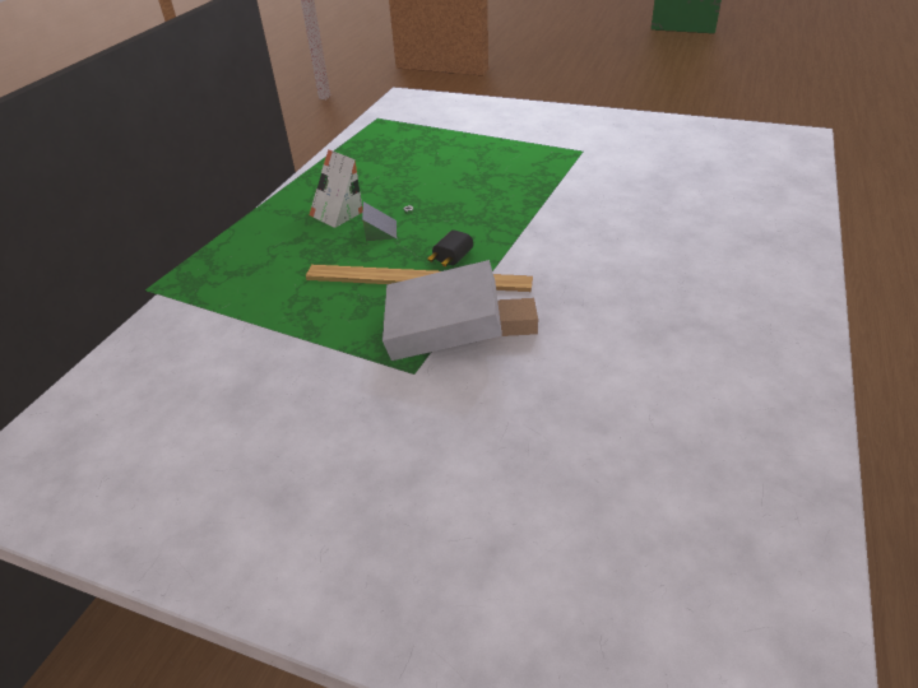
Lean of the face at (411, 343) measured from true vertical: 0 deg
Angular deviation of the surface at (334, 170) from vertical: 34 deg
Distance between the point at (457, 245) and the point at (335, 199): 21.4 centimeters
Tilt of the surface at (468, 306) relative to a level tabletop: 12 deg
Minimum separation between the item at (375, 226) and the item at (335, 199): 2.8 centimeters
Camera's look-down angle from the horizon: 41 deg
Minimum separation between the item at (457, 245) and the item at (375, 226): 7.5 centimeters
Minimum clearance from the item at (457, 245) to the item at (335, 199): 16.2 centimeters
